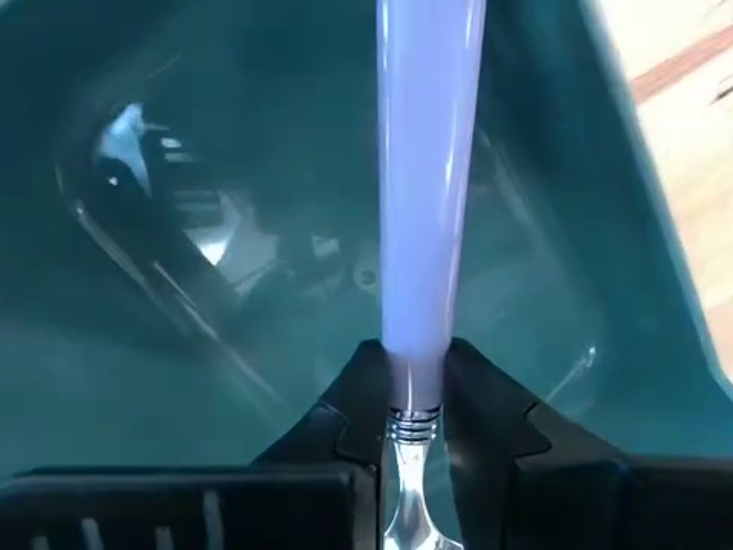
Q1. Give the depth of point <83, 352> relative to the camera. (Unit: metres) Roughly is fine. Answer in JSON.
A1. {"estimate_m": 0.11}

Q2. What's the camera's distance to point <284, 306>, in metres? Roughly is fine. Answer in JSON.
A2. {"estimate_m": 0.16}

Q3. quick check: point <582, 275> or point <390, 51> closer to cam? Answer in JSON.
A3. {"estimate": "point <390, 51>"}

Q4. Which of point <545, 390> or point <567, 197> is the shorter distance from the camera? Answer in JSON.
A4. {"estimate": "point <567, 197>"}

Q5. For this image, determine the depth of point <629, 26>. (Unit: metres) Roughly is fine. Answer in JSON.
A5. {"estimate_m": 0.14}

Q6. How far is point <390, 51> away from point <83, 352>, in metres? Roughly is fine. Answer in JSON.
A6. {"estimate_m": 0.10}

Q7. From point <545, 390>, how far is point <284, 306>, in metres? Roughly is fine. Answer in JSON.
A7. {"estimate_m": 0.10}

